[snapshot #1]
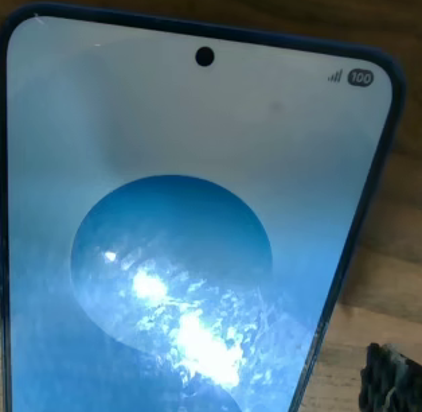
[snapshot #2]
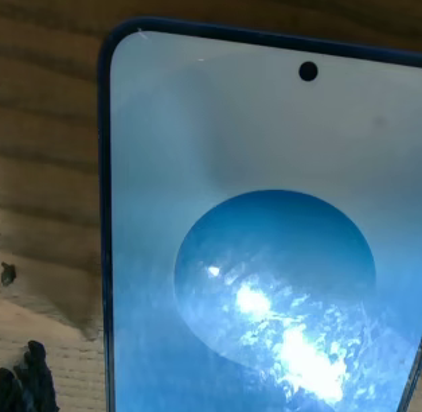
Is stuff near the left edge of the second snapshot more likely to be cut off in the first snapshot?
yes
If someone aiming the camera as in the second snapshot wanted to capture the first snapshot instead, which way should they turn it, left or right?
right
